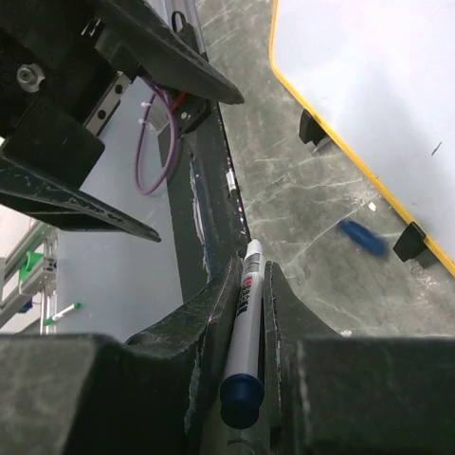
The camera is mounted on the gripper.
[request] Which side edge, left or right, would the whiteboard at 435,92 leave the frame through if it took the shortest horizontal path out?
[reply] right
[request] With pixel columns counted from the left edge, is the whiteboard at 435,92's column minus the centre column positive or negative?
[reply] positive
